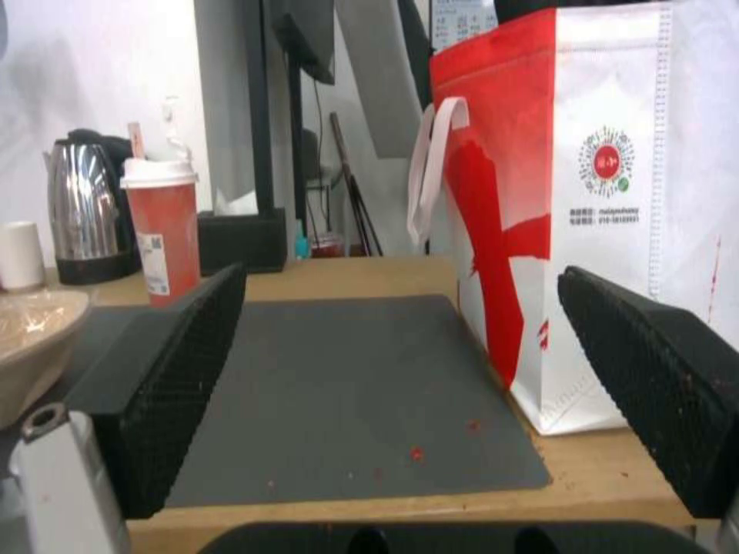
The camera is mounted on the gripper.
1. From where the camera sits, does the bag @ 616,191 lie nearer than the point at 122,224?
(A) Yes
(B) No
A
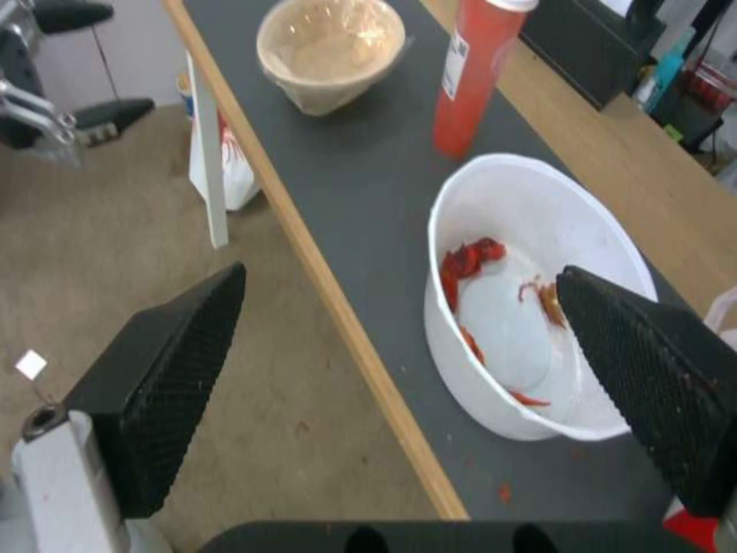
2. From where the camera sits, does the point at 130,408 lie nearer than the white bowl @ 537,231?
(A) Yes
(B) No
A
